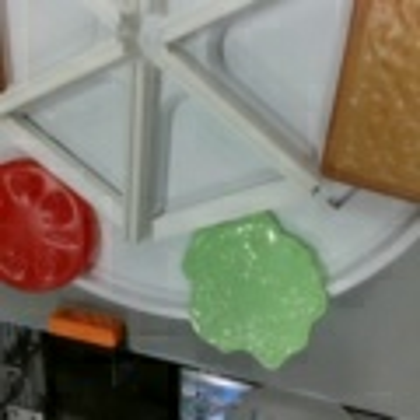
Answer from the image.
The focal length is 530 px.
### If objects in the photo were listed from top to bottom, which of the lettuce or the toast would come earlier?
The toast

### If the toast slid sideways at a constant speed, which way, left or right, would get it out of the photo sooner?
Right

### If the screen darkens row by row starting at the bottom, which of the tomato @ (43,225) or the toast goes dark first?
The tomato

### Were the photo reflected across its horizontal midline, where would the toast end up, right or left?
Right

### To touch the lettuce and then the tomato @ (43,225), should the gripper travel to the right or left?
Left

